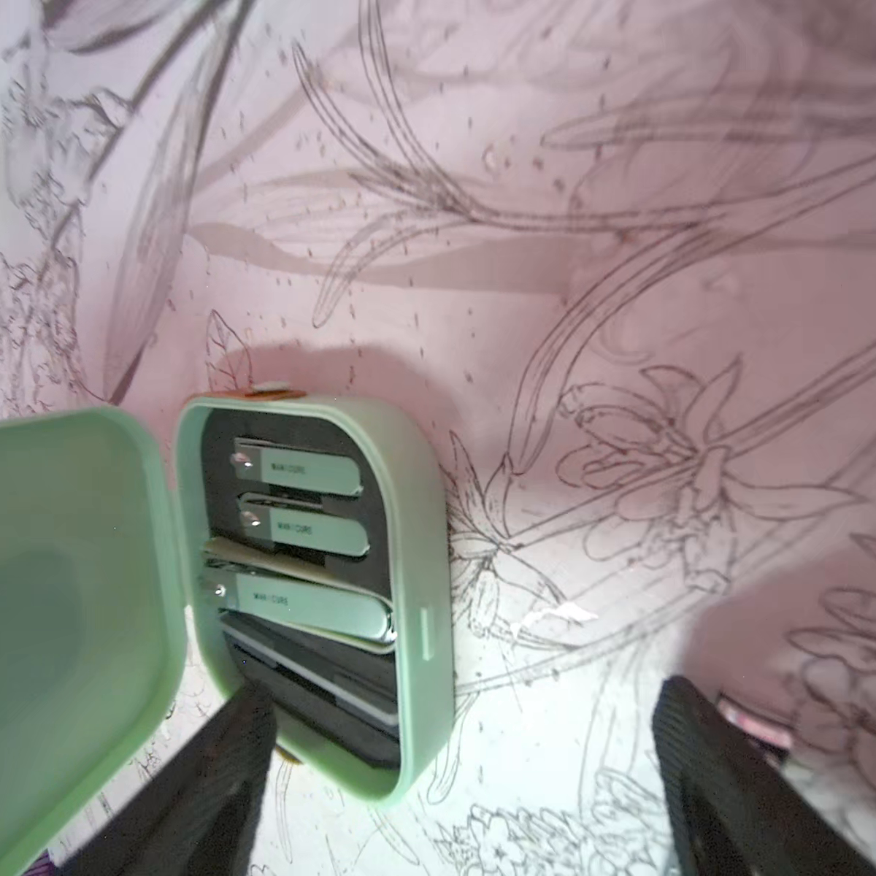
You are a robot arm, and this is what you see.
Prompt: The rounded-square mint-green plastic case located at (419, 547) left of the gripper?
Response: Yes

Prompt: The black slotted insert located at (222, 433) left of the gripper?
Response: Yes

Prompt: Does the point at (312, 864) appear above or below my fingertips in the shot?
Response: Below

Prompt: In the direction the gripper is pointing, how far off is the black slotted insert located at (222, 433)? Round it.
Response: ~3 in

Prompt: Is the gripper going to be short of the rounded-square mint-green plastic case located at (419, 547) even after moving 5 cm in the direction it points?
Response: No

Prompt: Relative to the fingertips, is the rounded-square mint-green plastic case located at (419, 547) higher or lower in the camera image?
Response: Higher

